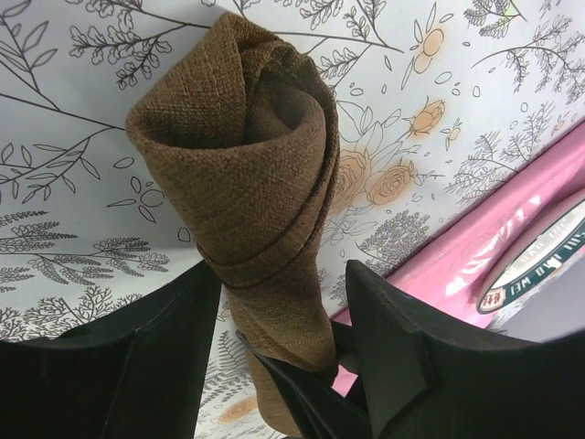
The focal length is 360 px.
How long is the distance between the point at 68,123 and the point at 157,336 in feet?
0.213

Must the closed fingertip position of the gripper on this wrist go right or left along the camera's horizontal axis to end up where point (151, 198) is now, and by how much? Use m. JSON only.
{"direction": "left", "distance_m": 0.046}

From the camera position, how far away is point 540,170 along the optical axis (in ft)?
0.857

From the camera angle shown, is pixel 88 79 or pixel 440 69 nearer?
pixel 88 79

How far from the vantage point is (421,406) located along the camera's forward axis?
2.63 inches

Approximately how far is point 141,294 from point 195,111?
0.099 meters

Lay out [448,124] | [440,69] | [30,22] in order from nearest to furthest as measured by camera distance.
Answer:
[30,22] < [440,69] < [448,124]

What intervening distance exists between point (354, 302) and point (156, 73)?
0.099 m

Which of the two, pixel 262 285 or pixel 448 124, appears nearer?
pixel 262 285

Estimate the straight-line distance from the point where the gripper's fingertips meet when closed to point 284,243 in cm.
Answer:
4.8

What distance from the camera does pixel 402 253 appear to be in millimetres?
261

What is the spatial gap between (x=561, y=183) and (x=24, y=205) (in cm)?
37.9

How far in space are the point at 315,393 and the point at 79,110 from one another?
0.473 ft

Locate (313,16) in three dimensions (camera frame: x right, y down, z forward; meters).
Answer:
(0.009, -0.065, 0.112)

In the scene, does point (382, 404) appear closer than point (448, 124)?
Yes

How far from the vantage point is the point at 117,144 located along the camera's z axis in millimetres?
109

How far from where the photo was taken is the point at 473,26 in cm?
14.8

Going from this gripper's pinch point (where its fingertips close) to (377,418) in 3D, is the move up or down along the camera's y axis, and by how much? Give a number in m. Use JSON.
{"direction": "down", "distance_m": 0.036}

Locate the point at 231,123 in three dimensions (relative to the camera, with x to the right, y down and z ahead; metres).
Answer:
(-0.014, -0.026, 0.094)

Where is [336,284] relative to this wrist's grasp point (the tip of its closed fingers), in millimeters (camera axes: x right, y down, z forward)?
(36, 24, 94)

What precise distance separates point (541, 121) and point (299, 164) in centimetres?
22.2

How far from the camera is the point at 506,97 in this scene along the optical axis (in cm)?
19.4

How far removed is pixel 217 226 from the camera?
95mm

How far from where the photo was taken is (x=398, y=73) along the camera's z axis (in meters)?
0.145

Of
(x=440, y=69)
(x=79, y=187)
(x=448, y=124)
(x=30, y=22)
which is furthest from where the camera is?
(x=448, y=124)

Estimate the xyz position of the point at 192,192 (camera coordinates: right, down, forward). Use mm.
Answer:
(-22, -7, 86)

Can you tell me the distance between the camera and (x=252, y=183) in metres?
0.087
